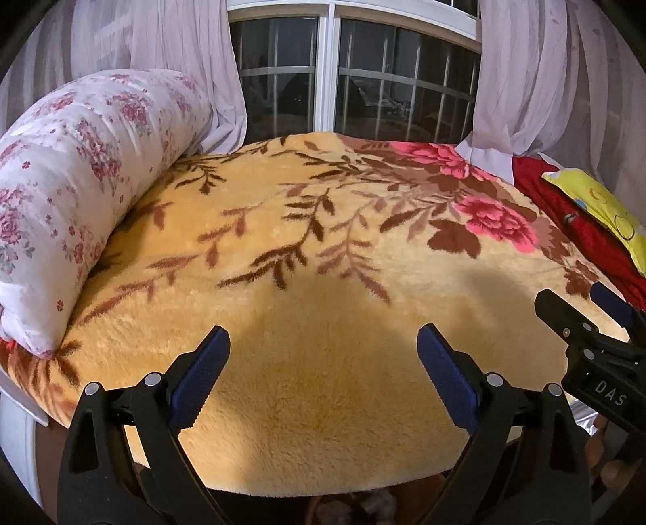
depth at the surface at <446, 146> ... 62.2 cm
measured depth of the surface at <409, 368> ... 15.8 cm
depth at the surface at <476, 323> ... 19.1 cm
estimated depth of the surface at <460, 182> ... 50.8 cm
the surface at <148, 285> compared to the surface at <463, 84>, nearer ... The surface at <148, 285>
